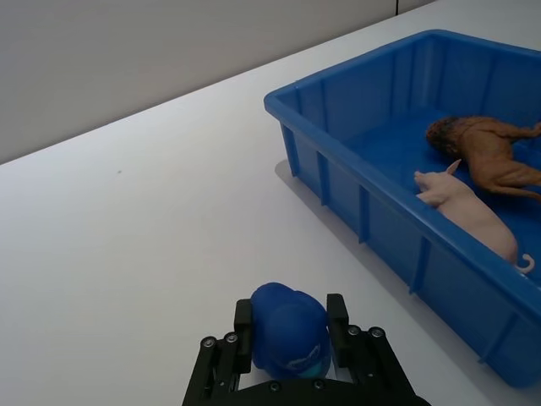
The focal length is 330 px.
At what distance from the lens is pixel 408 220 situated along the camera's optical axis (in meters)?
0.15

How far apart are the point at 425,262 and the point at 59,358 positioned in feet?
0.72

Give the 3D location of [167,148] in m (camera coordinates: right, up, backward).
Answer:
(-0.108, 0.051, -0.344)

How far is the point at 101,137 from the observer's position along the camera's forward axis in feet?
1.26

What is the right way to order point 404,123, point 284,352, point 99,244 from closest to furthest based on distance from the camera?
point 284,352
point 99,244
point 404,123

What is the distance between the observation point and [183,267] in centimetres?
23.6

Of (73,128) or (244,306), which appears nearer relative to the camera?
(244,306)

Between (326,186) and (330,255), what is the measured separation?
0.161 ft

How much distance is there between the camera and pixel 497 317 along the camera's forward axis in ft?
0.44

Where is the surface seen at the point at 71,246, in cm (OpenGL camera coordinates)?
(-16.1, -3.9, -26.5)

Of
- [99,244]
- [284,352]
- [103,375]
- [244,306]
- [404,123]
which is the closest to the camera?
[284,352]

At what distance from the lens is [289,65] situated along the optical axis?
18.22 inches

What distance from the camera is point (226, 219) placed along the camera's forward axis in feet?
0.86

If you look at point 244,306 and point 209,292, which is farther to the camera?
point 209,292

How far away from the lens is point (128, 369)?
0.628 feet

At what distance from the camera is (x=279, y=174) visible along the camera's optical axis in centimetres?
29.2

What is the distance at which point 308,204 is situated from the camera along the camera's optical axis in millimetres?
262

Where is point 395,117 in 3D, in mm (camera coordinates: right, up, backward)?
(114, 75, -308)

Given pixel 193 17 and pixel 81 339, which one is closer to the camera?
pixel 81 339

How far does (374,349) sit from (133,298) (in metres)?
0.16

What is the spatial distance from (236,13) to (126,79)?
0.17m

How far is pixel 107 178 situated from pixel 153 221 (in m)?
0.09

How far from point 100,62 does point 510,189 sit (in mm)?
431
